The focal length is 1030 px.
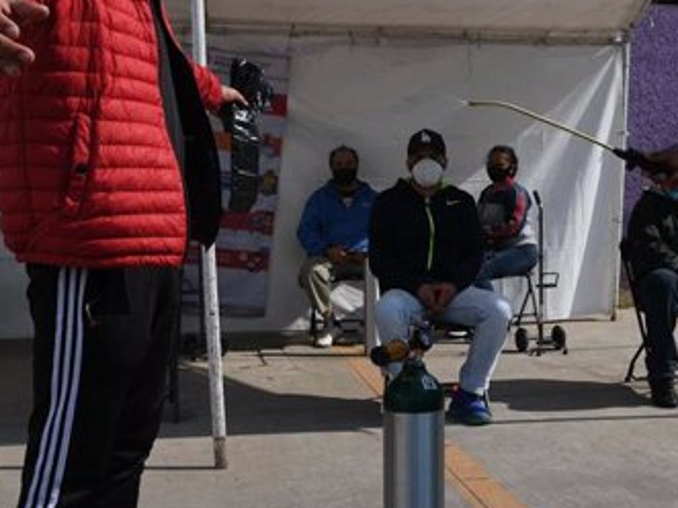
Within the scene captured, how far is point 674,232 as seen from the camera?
567 cm

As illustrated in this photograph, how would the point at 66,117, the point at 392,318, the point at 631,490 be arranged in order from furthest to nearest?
the point at 392,318, the point at 631,490, the point at 66,117

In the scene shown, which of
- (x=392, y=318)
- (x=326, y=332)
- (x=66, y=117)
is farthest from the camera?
(x=326, y=332)

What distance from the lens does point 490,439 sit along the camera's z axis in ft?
15.7

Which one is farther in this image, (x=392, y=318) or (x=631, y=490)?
(x=392, y=318)

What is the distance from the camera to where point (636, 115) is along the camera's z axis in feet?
31.8

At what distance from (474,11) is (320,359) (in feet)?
9.68

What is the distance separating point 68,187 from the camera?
7.61ft

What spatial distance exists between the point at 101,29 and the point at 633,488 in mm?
2739

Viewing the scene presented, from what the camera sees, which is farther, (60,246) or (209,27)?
(209,27)

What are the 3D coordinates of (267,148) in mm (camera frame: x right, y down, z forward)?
(-555, -831, 8152)

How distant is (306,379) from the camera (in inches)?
254

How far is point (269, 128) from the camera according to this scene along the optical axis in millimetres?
8180

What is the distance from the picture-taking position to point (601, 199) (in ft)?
27.7

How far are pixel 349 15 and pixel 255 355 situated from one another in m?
2.69

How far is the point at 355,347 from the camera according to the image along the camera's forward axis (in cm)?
778

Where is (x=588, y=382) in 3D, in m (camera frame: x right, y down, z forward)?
(1.49, 0.76, 6.08)

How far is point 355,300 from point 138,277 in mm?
5784

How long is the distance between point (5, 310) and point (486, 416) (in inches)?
176

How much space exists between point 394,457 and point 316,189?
6178mm

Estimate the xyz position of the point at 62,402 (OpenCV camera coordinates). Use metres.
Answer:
(-0.62, 0.33, 2.42)

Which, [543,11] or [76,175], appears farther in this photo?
[543,11]

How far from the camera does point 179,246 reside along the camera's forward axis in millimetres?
2592
